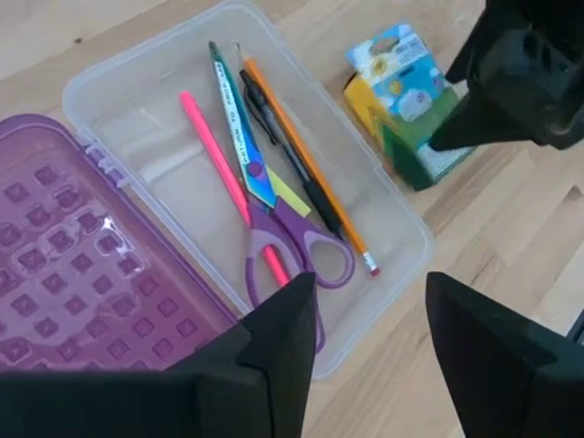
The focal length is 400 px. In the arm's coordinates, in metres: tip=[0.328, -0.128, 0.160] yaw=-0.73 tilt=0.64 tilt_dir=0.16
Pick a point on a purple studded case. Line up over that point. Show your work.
Purple studded case: at (31, 260)
Going straight down, the gripper lands at: (251, 282)
Gap right in the picture ≈ -0.118 m
Gap up in the picture ≈ 0.012 m
Picture right, in the arm's axes = (cos(yaw), sin(yaw)) = (cos(-0.73), sin(-0.73)) = (0.745, -0.667)
Picture up, in the arm's axes = (-sin(yaw), cos(yaw)) = (0.667, 0.745)
Move = gap right · picture right + gap up · picture up = -0.118 · (0.745, -0.667) + 0.012 · (0.667, 0.745) = (-0.080, 0.088) m
Goal = tip + move = (0.328, -0.128) + (-0.080, 0.088) = (0.248, -0.040) m
Length of the move = √((-0.080)² + 0.088²) = 0.119 m
Lined up to begin with (within 0.02 m)? 0.119 ≥ 0.02, so no
